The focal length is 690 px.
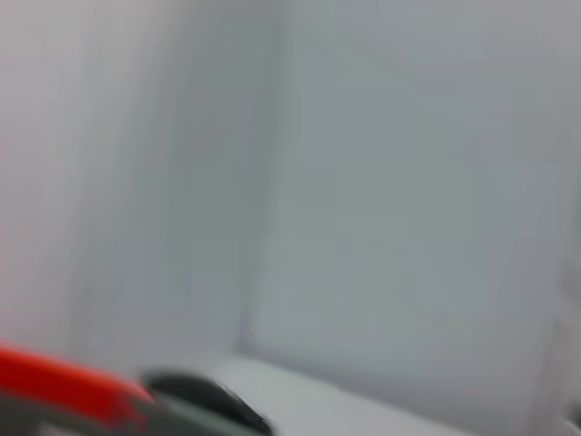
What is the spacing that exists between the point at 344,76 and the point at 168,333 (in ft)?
1.398

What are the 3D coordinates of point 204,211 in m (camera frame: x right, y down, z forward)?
(-0.090, -0.007, 0.720)

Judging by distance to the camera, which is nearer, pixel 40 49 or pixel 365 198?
pixel 40 49

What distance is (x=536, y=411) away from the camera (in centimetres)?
91.0

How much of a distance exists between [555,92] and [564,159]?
0.082 m

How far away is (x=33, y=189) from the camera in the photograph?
0.470 metres

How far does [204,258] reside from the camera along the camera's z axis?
0.743 meters

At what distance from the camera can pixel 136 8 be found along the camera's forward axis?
54.4cm

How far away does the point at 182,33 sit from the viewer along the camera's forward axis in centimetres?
61.4

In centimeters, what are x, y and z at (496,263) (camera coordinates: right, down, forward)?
(26.1, 5.8, 90.2)

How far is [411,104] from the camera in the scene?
90.8cm

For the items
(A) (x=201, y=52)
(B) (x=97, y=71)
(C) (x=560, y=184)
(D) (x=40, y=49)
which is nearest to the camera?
(D) (x=40, y=49)

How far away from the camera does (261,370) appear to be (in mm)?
966

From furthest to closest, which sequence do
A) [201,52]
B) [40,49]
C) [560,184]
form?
[560,184] > [201,52] > [40,49]

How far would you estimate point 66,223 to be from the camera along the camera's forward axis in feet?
1.674

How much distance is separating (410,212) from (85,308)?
497mm

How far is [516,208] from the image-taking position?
88.8 centimetres

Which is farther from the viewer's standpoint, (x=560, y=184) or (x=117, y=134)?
(x=560, y=184)

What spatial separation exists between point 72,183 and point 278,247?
0.496 metres

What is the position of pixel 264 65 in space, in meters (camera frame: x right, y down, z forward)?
(-0.029, -0.173, 0.794)

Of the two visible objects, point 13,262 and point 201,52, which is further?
point 201,52

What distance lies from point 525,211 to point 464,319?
15.9 cm

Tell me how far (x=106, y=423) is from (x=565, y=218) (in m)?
0.652
